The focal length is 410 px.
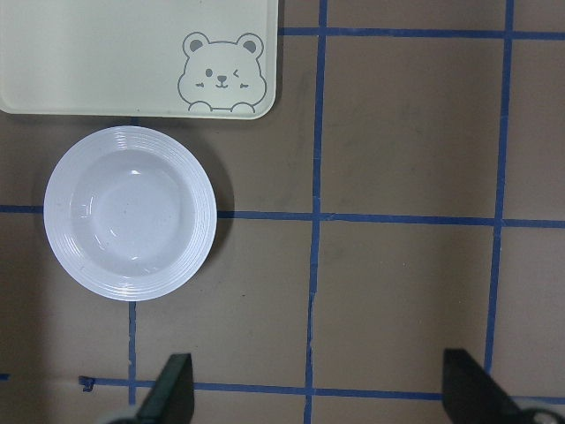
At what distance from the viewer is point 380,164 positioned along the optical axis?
53.4cm

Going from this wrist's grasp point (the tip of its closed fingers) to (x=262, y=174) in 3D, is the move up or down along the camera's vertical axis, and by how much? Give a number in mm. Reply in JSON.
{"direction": "up", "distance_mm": 106}

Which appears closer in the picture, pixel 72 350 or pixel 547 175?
pixel 547 175

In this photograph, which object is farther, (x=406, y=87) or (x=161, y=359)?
(x=161, y=359)

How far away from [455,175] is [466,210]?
4.9 centimetres

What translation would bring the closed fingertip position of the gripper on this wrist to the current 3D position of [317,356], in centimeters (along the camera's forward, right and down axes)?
(39.3, 2.9, 13.9)

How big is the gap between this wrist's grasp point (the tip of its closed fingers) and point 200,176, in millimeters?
385

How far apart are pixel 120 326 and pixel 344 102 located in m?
0.427

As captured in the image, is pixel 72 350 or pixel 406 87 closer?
pixel 406 87

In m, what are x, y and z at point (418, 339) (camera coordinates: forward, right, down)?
(0.547, 0.175, 0.175)

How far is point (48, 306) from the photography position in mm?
561

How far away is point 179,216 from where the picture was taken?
540 mm

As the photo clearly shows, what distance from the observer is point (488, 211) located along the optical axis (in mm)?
533

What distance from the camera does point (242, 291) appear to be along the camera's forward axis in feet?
1.806

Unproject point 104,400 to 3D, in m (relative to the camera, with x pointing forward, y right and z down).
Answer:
(0.567, -0.255, 0.267)

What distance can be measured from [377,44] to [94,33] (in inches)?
14.53

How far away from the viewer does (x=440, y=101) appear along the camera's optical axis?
1.725 ft

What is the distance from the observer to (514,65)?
520 millimetres

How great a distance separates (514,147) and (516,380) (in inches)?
12.23

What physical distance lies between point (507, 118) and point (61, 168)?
57.2 cm

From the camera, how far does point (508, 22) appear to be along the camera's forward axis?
51.6 cm

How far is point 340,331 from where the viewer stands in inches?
21.64

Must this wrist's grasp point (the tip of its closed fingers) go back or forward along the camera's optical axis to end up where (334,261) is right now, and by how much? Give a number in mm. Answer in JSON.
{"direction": "forward", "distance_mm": 384}

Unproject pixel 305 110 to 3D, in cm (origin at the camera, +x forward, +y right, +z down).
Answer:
(53.2, 2.4, -12.8)

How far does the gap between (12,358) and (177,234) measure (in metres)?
0.297
